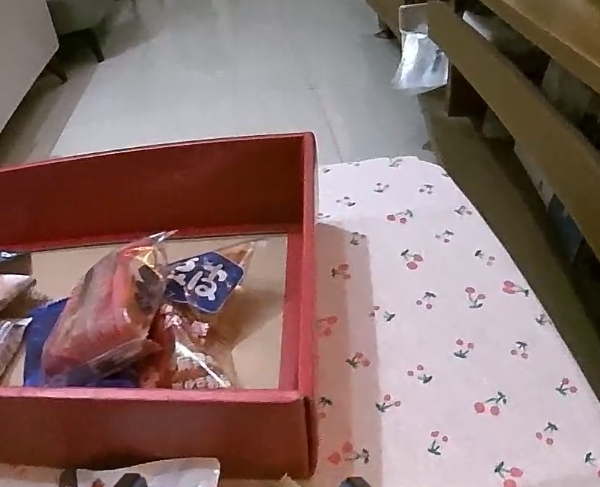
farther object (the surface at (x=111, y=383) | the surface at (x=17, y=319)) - The surface at (x=17, y=319).
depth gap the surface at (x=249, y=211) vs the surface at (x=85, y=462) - 12.7 cm.
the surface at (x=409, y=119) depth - 110.2 cm.
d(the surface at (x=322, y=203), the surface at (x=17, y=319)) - 21.8 cm.
